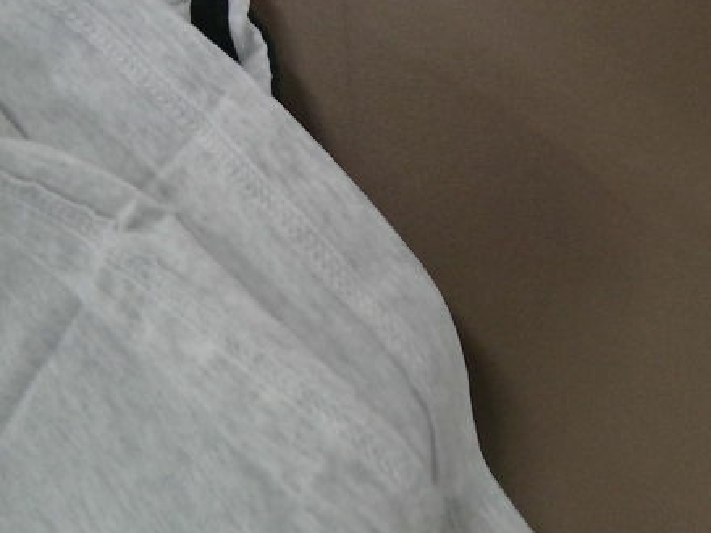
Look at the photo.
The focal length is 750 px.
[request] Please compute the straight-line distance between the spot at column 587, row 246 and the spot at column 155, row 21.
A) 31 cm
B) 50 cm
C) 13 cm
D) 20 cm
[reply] C) 13 cm
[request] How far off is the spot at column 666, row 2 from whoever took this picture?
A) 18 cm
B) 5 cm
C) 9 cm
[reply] A) 18 cm
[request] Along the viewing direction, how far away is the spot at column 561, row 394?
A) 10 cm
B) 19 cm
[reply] B) 19 cm
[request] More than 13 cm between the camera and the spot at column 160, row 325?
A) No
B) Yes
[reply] B) Yes
